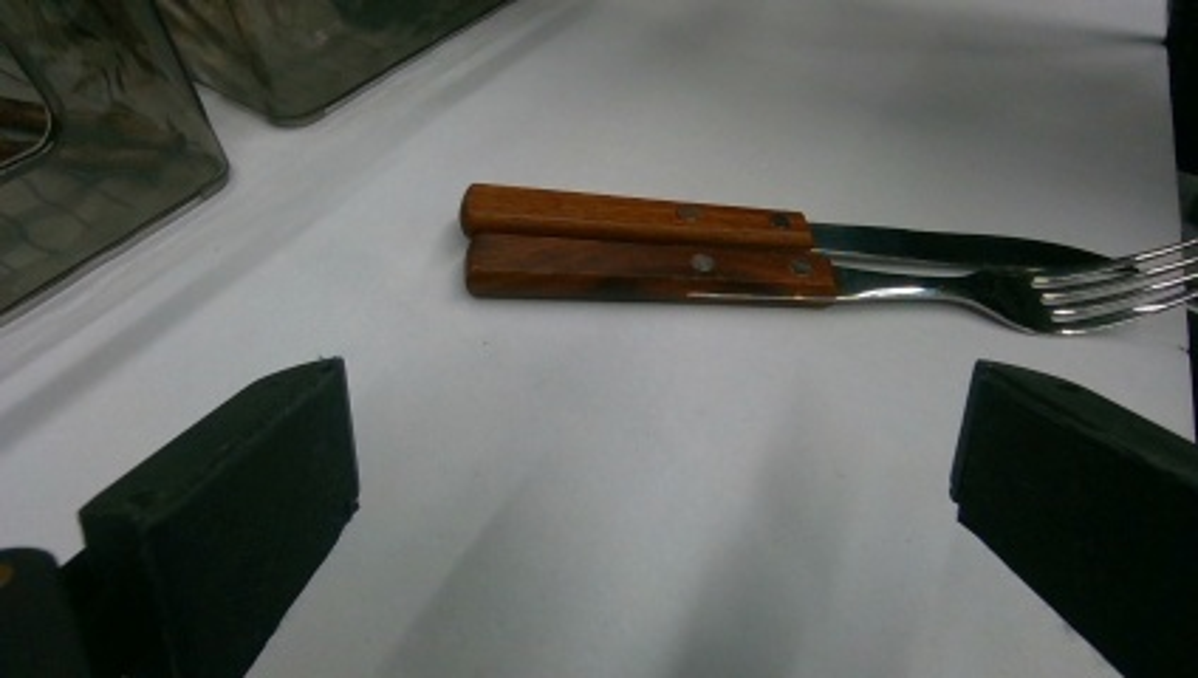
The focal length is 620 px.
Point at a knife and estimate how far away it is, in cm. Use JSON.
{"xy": [509, 210], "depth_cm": 16.7}
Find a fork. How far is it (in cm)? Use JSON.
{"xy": [1058, 300], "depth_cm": 17.4}
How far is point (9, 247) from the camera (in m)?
0.140
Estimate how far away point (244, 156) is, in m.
0.189
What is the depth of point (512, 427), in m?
0.140
